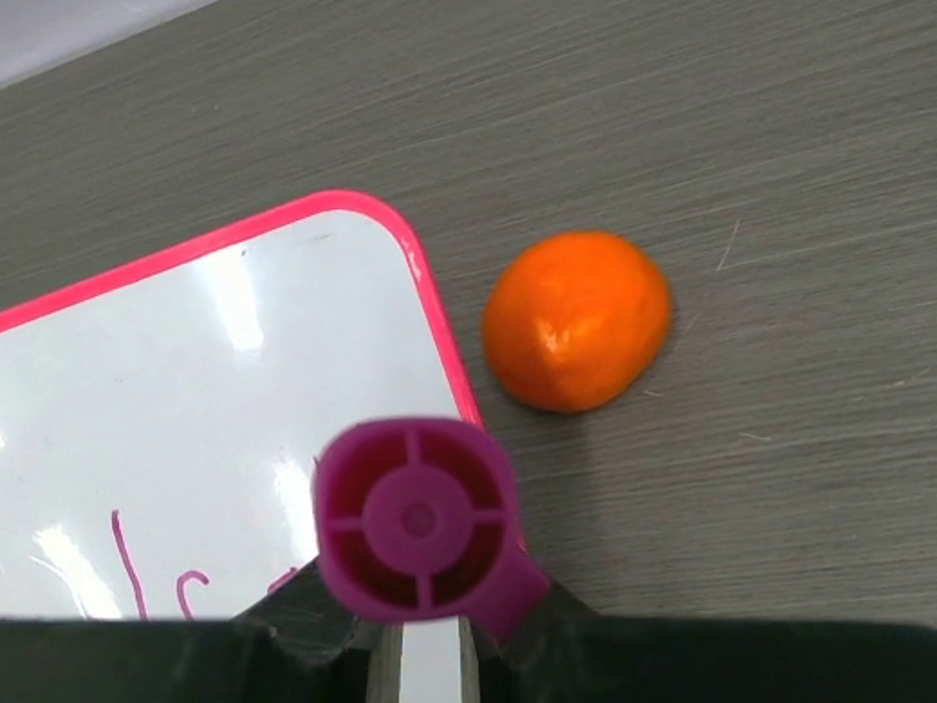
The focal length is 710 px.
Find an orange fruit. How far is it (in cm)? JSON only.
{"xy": [576, 315], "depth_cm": 28.7}
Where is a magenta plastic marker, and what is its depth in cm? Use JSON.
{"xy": [416, 503], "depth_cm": 6.3}
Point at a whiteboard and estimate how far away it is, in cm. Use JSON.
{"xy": [94, 450], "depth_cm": 22.1}
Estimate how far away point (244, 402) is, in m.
0.217
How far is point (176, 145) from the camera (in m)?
0.504
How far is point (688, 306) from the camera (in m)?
0.330
